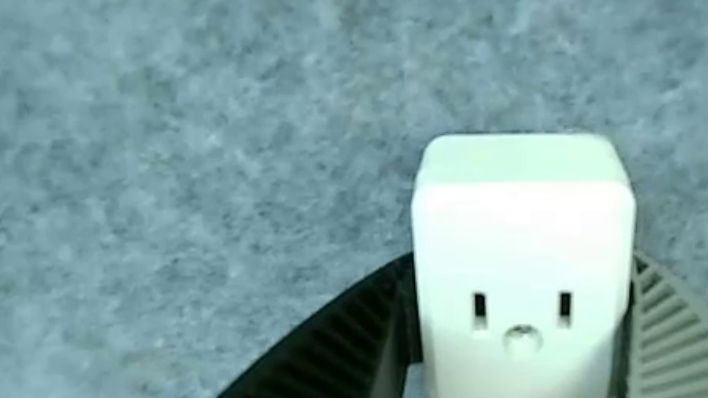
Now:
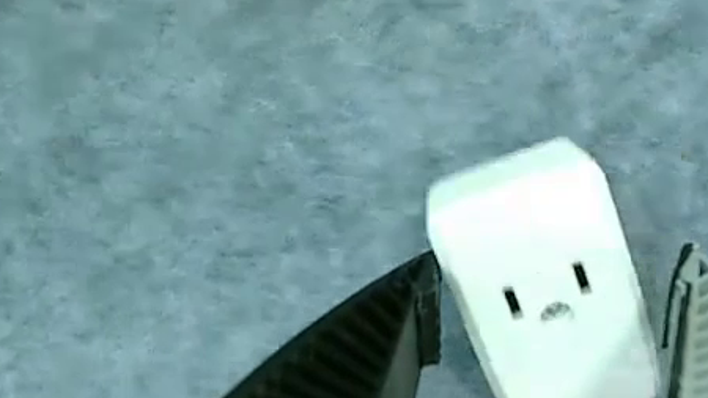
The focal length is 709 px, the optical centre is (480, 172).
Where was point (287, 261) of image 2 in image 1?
[36, 222]
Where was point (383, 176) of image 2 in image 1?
[106, 112]
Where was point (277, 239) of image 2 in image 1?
[15, 200]
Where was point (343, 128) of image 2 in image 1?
[35, 59]
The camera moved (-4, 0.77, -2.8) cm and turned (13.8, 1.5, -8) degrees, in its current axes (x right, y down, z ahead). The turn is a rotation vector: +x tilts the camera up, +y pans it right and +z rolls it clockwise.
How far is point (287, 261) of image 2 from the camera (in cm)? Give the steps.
Same point in image 1: (36, 222)
Lens distortion: small
Without the rotation = (36, 222) rotated by (-13.8, -1.5, 8) degrees = (-22, 333)
Shift in x = -22 - 287 = -309 px
Pixels from centre = -22 - 480 = -502 px
Depth = (focal length * move right - pixels from centre * move ahead) / shift = (709 * (-4) - (-502) * (-2.8)) / (-309) = (-2836 - 1405.6) / (-309) = -4241.6 / (-309) = 13.7 cm
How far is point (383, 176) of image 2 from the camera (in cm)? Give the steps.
Same point in image 1: (106, 112)
Lens distortion: small
Without the rotation = (106, 112) rotated by (-13.8, -1.5, 8) degrees = (82, 230)
Shift in x = 82 - 383 = -301 px
Pixels from centre = 82 - 480 = -398 px
Depth = (focal length * move right - pixels from centre * move ahead) / shift = (709 * (-4) - (-398) * (-2.8)) / (-301) = (-2836 - 1114.4) / (-301) = -3950.4 / (-301) = 13.1 cm
